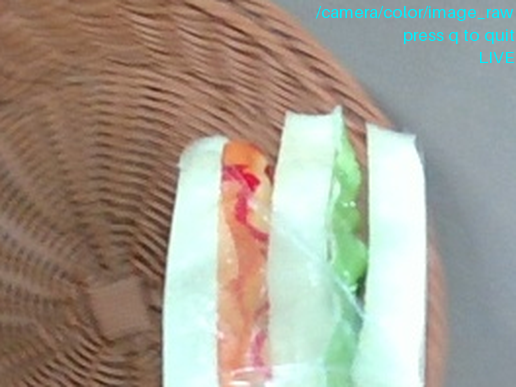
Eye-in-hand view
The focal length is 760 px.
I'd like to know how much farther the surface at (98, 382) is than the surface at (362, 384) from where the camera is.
237mm
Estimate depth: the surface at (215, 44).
324mm
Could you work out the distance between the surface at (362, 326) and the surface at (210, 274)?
29mm
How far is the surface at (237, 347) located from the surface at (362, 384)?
22mm
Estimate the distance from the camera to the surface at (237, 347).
130mm
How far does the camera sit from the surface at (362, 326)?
130mm
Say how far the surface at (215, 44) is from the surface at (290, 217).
193mm
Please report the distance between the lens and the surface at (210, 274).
137mm
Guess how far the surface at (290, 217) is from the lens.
143mm
